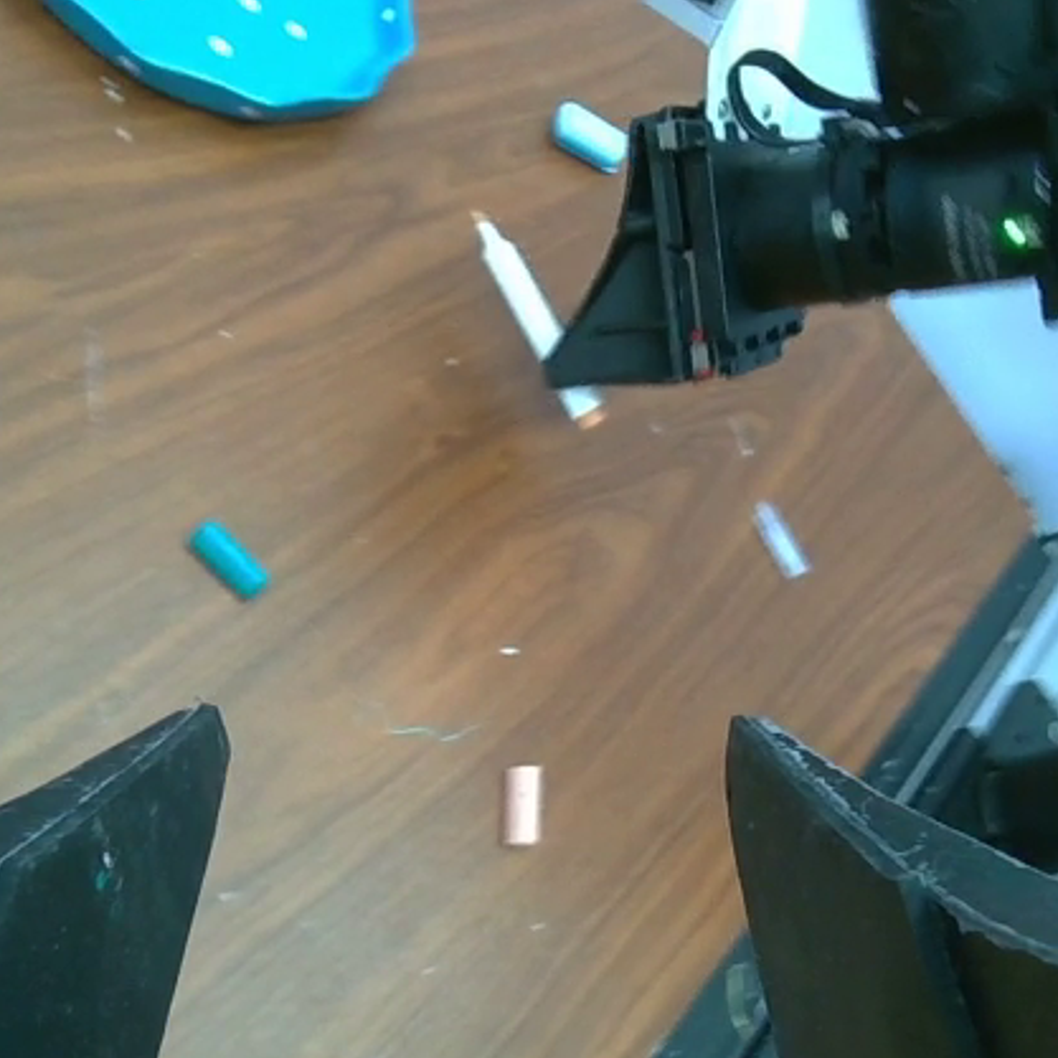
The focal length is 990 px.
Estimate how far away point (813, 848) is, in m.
0.11
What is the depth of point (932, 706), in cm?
56.2
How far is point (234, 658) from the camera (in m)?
0.36
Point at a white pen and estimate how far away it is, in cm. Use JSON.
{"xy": [513, 277], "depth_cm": 46.4}
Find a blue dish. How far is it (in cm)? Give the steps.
Location: (247, 36)
Edges: (79, 38), (414, 38)
Span in pixels = 414 - 79 = 335 px
Actual span: about 15.6 cm
Depth = focal length * actual span / span in pixels = 990 * 15.6 / 335 = 46.1 cm
